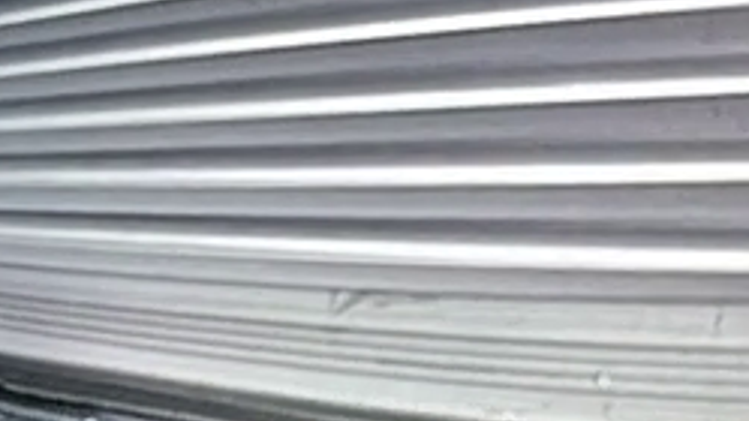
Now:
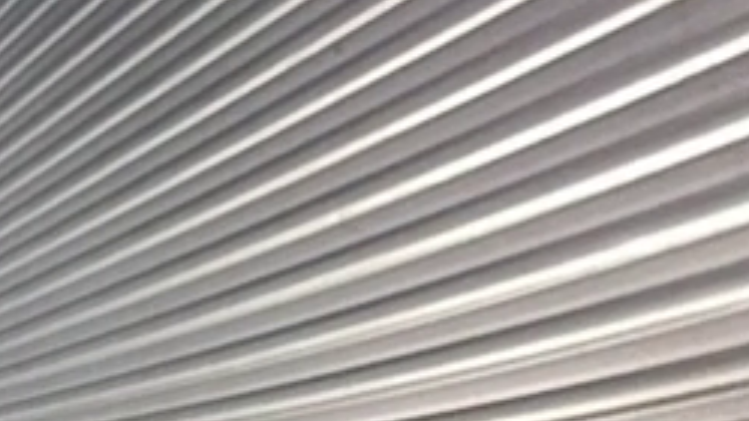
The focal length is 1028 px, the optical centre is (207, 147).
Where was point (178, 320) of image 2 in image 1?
[19, 61]
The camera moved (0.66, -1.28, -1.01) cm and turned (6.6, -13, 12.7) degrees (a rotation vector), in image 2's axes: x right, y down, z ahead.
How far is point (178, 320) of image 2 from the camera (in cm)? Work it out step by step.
In image 1: (19, 61)
Lens distortion: small
Corrected for the turn = (19, 61) rotated by (-6.6, 13, -12.7) degrees = (252, 197)
Parallax in y = 197 - 320 = -123 px
Pixels from centre = 197 - 147 = 50 px
Depth = (focal length · move down - pixels from centre · move ahead) / parallax = (1028 · (-1.28) - 50 · (-1.01)) / (-123) = (-1315.84 - (-50.5)) / (-123) = -1265.34 / (-123) = 10.3 cm
